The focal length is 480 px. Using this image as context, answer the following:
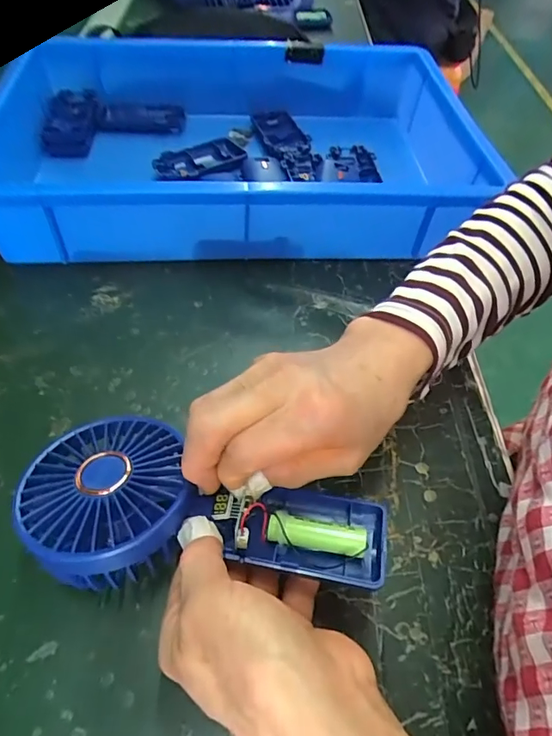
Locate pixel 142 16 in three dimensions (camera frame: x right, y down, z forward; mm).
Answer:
(-204, -535, 735)

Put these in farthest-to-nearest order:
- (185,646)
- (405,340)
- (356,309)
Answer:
(356,309) → (405,340) → (185,646)

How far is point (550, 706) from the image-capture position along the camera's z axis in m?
0.161

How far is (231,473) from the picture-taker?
0.227 meters

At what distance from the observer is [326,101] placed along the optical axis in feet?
1.866

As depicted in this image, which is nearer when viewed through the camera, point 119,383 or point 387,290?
point 119,383

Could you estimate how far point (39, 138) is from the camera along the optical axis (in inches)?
18.47

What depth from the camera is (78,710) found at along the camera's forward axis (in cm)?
22.5

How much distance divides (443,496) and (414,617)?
76 mm

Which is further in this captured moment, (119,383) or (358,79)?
(358,79)

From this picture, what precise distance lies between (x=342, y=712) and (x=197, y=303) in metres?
0.295

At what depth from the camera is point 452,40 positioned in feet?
4.736

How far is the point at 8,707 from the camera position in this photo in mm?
224

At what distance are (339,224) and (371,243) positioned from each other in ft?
0.135

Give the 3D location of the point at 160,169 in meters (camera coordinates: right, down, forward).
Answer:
(-0.115, -0.197, 0.479)

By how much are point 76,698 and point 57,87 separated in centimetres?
54.6

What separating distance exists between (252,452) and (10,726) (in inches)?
6.58

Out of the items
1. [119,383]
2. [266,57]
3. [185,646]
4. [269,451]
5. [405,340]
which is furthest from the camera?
[266,57]

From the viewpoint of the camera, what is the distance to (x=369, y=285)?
16.53 inches

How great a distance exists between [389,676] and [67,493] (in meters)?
0.186

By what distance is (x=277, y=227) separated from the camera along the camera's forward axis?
1.282ft

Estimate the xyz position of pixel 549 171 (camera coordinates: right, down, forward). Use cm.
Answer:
(18.0, -12.9, 31.8)

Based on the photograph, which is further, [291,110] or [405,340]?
[291,110]
